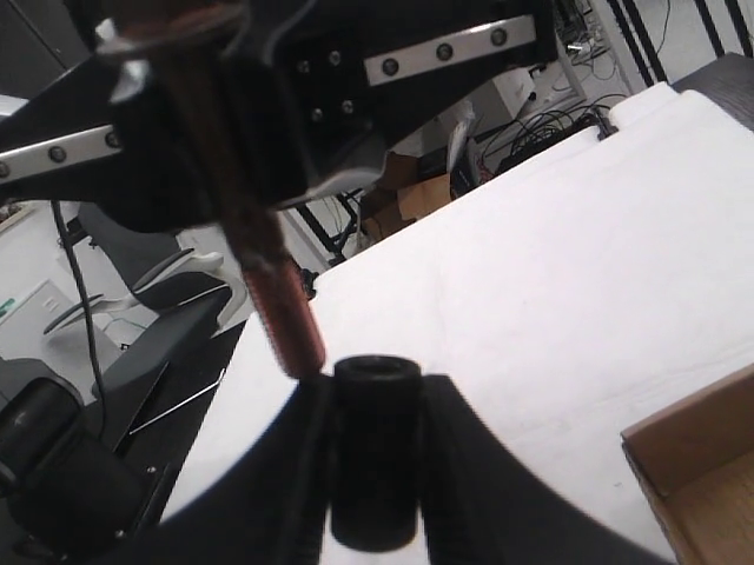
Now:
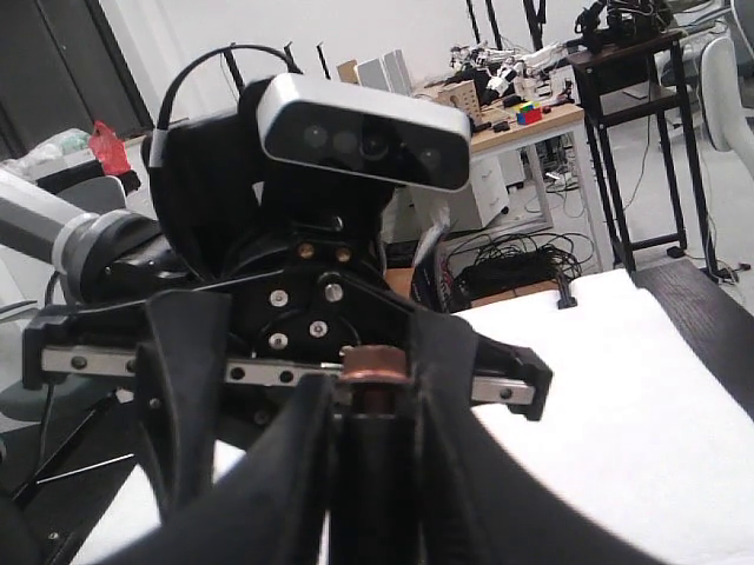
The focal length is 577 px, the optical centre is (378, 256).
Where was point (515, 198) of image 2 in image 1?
[540, 81]
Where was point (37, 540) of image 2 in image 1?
[137, 476]
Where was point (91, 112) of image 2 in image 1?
hidden
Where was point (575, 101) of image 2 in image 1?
out of view
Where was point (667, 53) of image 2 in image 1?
out of view
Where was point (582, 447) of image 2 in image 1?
[648, 257]
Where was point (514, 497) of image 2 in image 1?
on the gripper
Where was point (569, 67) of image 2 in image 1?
out of view
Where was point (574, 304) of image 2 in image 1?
[615, 131]
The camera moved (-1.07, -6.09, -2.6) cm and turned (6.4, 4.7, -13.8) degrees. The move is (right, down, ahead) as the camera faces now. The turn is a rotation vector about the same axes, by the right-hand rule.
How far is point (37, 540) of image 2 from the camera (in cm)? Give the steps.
Match in image 1: (137, 476)
Lens distortion: small
Corrected for the turn = (137, 476) rotated by (-6.4, -4.7, 13.8) degrees = (8, 487)
Parallax in y = 487 − 540 = -53 px
Pixels from centre = 487 − 256 = 231 px
Depth = (focal length × move down − pixels from centre × move ahead) ÷ parallax = (577 × (-6.09) − 231 × (-2.6)) ÷ (-53) = (-3513.93 − (-600.6)) ÷ (-53) = -2913.33 ÷ (-53) = 55.0 cm
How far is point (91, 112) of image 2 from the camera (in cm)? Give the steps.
Match in image 1: hidden, so can't triangulate
Depth ≈ 387.4 cm
